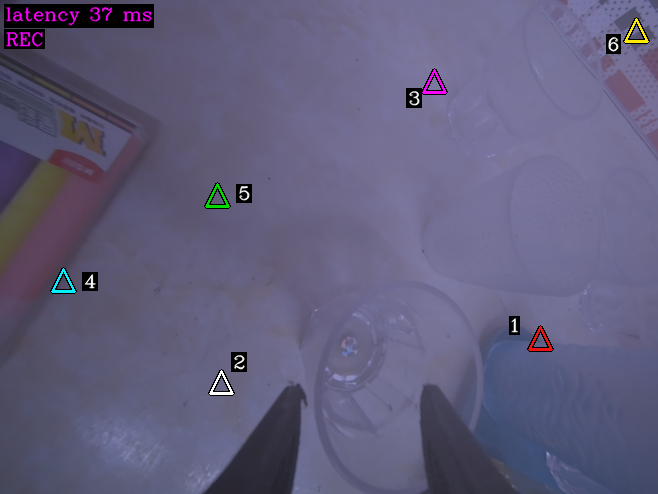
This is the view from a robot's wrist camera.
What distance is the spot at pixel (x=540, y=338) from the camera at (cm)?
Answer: 25.9 cm.
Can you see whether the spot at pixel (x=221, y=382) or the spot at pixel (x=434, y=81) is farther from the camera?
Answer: The spot at pixel (x=434, y=81).
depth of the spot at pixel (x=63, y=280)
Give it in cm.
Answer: 16.9 cm.
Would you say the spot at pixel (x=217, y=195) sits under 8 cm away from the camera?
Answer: No.
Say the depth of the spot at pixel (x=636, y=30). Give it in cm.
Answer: 31.9 cm.
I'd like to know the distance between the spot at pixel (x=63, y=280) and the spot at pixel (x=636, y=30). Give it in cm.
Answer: 63.8 cm.
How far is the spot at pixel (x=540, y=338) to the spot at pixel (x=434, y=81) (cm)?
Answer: 26.2 cm.
